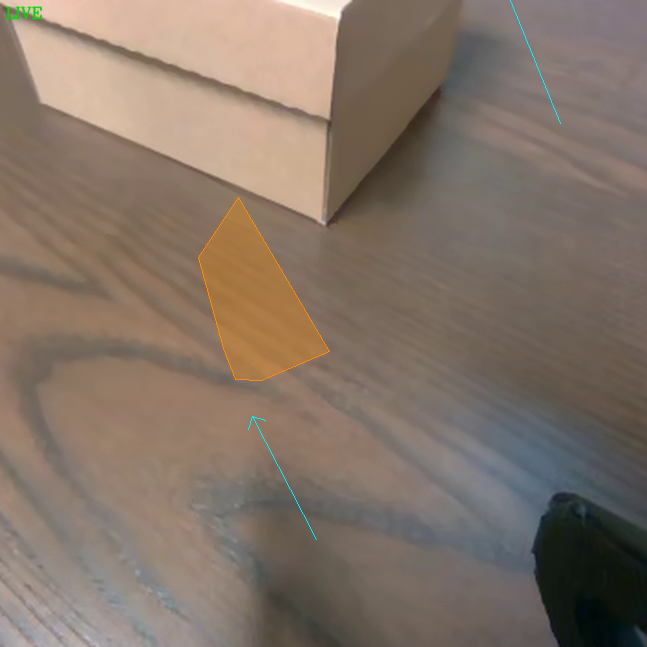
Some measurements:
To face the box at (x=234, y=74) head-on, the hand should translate 5 mm left and 65 mm up.
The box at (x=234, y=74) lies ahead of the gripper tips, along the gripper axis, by 181 mm.
